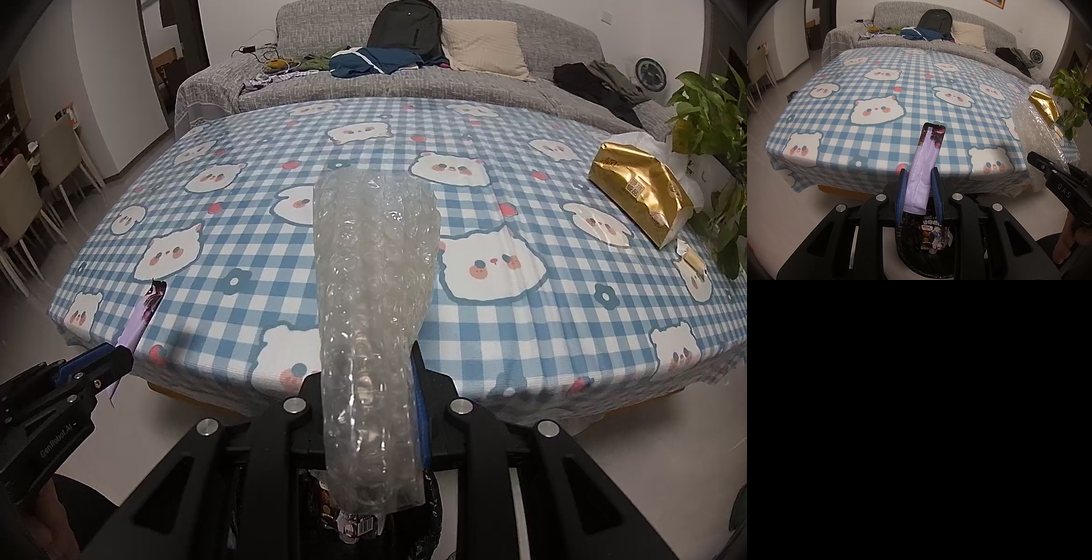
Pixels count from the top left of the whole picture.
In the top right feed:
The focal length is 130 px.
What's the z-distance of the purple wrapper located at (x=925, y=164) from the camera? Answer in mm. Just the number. 132
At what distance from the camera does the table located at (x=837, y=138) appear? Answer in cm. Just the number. 18.9
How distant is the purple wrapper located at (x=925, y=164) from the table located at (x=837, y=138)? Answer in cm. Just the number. 15.3
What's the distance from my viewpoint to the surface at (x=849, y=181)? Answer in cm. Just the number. 20.5
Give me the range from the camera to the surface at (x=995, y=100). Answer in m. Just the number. 0.328
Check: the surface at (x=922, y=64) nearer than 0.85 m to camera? Yes
